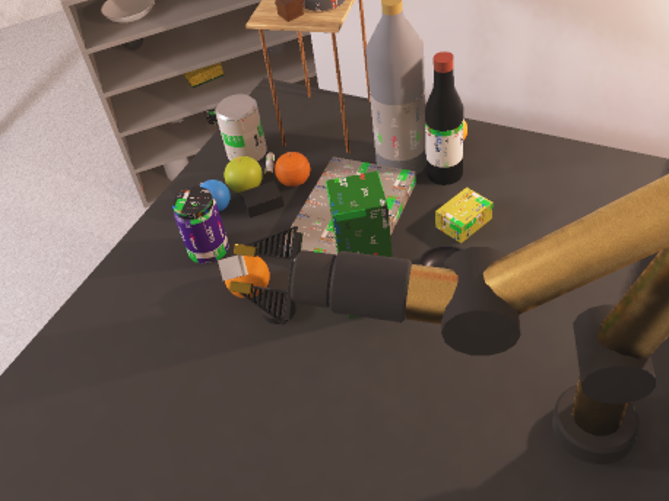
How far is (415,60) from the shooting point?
1.155m

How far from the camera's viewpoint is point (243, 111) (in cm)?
131.4

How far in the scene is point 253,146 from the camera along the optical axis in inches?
53.45

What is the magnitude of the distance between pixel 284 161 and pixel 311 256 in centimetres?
54.9

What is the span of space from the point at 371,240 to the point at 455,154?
1.023 feet

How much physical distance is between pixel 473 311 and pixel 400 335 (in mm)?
385

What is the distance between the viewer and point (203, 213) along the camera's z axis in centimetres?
115.4

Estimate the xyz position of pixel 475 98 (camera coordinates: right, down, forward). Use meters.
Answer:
(0.299, -0.324, 1.643)

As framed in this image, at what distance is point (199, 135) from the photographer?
8.027 feet

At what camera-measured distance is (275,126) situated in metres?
1.455

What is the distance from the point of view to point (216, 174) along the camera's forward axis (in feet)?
4.524

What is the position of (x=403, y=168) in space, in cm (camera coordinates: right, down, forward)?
(11.7, -13.8, 129.9)

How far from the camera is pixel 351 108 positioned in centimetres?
146.4

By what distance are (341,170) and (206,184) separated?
0.754 ft

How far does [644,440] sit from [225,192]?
72.9 centimetres

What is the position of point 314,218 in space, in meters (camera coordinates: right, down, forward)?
(-0.032, -0.052, 1.238)

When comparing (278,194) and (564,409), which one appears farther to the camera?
(278,194)

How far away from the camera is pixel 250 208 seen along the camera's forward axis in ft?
4.186

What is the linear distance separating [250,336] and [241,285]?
0.339 metres
